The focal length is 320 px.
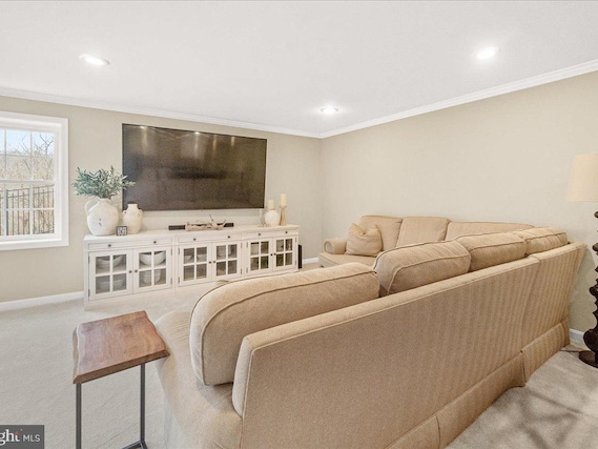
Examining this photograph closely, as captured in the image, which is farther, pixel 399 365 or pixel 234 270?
pixel 234 270

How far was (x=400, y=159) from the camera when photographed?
4138 mm

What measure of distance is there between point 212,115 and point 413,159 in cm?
272

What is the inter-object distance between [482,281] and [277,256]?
353 centimetres

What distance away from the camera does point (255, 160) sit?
191 inches

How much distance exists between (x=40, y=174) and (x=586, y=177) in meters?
5.16

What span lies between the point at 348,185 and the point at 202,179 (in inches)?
86.7

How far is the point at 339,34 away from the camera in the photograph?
2.15 metres

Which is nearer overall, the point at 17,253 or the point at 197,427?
the point at 197,427

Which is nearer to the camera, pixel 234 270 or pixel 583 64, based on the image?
pixel 583 64

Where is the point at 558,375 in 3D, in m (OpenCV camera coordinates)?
(1.74, 1.01, 2.07)

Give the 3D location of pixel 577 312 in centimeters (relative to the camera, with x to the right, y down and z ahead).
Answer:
(237, 75, 263)

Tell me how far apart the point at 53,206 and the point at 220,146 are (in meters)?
2.10

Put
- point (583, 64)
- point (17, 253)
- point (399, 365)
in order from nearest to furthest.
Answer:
point (399, 365) → point (583, 64) → point (17, 253)

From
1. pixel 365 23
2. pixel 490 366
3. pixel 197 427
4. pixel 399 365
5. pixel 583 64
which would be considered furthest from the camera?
pixel 583 64

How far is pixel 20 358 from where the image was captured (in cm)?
239

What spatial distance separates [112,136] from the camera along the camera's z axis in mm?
3897

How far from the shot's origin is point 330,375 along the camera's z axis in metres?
0.98

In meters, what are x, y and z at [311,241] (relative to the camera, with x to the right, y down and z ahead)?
(0.22, 0.29, 5.52)

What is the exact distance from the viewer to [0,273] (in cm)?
341

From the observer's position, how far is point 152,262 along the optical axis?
378 centimetres

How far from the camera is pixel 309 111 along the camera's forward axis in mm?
4075

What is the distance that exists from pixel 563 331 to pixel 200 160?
433cm
